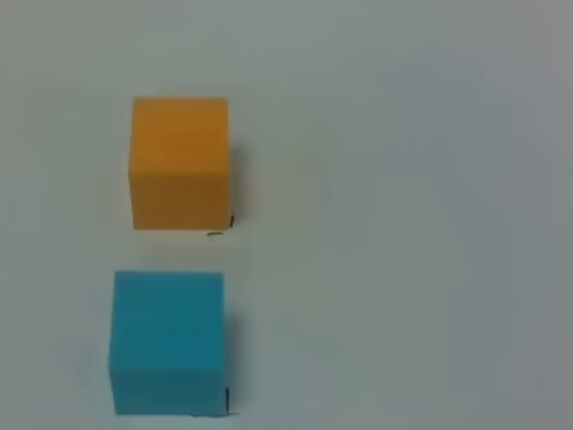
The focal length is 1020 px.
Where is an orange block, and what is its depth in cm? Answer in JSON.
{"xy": [179, 161], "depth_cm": 41.4}
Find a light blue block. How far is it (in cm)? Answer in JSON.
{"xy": [169, 341], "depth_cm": 36.8}
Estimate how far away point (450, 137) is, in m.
0.475
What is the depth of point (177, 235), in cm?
44.4
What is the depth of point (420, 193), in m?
0.456
